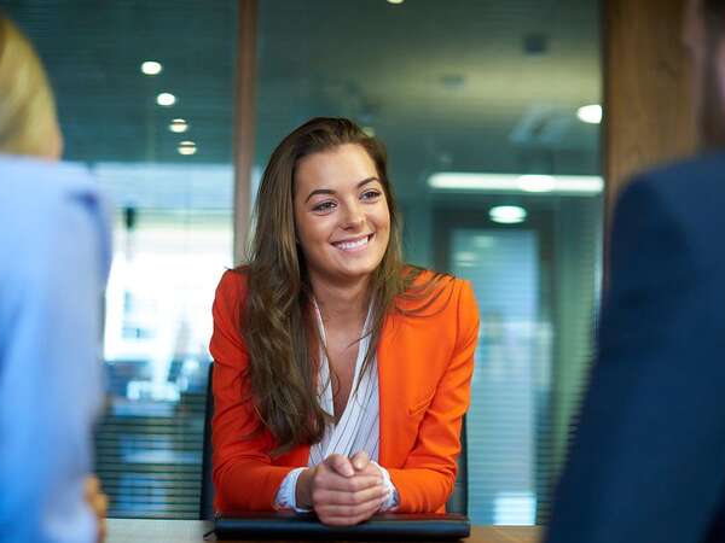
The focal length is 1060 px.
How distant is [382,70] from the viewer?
4.75 metres

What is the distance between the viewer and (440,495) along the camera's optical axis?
2266 millimetres

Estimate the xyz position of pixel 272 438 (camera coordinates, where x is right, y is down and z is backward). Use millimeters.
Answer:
(-205, 381, -2408)

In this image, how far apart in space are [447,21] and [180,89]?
1243 mm

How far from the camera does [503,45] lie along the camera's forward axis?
485cm

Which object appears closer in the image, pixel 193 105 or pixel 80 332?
pixel 80 332

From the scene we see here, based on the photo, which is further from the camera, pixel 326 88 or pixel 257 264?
pixel 326 88

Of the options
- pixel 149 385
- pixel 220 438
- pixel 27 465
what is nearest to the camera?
pixel 27 465

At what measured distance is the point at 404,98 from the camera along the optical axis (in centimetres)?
477

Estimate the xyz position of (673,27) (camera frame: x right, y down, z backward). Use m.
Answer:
(1.42, -1.12, -4.87)

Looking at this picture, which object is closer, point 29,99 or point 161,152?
point 29,99

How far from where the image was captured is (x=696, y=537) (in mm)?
765

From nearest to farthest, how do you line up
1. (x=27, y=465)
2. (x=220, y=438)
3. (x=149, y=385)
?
(x=27, y=465) → (x=220, y=438) → (x=149, y=385)

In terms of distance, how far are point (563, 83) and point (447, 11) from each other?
63cm

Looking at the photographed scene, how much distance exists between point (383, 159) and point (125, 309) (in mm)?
2214

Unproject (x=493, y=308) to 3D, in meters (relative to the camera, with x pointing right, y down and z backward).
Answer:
(0.60, 0.17, -4.83)

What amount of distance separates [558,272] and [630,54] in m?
1.03

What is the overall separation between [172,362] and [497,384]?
4.78 feet

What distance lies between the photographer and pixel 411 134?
189 inches

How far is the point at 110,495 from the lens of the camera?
182 inches

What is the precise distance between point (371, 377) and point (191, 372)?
2262 millimetres

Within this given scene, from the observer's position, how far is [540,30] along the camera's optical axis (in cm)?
486

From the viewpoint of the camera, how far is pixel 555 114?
4.88m
